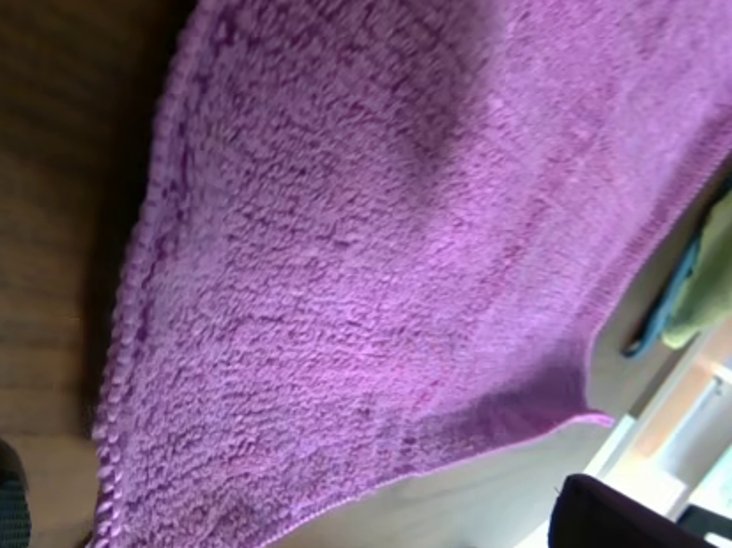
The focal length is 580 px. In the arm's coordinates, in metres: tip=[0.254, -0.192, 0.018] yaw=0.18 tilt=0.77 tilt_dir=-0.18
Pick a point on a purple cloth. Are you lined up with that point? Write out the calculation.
Purple cloth: at (442, 142)
Spot straight below the gripper: (194, 418)
Offset right in the picture: about 0.068 m
Offset up in the picture: about 0.034 m
Picture right, in the arm's axes = (cos(yaw), sin(yaw)) = (cos(0.18), sin(0.18)) = (0.984, 0.179)
Picture up, in the arm's axes = (-sin(yaw), cos(yaw)) = (-0.179, 0.984)
Move = offset right * picture right + offset up * picture up = 0.068 * (0.984, 0.179) + 0.034 * (-0.179, 0.984) = (0.061, 0.046) m
Goal = tip + move = (0.254, -0.192) + (0.061, 0.046) = (0.315, -0.146) m
Distance to move = sqrt(0.061^2 + 0.046^2) = 0.076 m
Lined up (within 0.02 m)? 0.076 >= 0.02, so no
